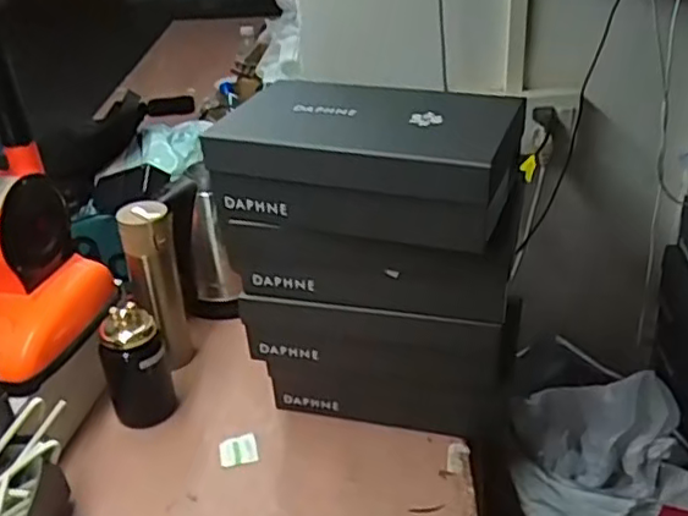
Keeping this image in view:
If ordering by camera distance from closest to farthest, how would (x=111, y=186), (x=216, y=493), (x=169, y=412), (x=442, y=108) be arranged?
(x=442, y=108) → (x=216, y=493) → (x=169, y=412) → (x=111, y=186)

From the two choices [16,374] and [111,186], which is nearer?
[16,374]

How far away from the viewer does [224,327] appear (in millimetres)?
1076

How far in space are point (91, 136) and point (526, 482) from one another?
823 mm

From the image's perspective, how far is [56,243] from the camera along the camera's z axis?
889mm

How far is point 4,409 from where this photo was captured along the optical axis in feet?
2.468

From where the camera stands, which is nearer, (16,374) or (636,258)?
(16,374)

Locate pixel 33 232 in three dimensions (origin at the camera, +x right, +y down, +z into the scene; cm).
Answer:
(-36.7, -3.0, 85.5)

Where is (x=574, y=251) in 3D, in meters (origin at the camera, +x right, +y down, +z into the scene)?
(0.360, -0.010, 1.117)

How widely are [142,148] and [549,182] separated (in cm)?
64.7

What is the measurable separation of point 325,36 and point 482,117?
49.3 cm

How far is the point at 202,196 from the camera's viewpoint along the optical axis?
101.6 cm

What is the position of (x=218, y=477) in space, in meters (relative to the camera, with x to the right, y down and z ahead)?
(-0.147, 0.256, 0.840)

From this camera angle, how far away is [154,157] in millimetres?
1153

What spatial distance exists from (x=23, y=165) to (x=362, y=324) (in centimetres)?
43.8

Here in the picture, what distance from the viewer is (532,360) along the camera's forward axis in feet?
3.856

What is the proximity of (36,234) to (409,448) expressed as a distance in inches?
20.21

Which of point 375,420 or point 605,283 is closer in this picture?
point 375,420

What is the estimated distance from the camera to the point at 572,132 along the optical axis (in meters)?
1.013

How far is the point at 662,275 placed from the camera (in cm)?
111.6

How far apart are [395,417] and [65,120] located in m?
0.679

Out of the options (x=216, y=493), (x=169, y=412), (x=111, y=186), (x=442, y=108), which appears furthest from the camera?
(x=111, y=186)

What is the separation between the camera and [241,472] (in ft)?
2.770
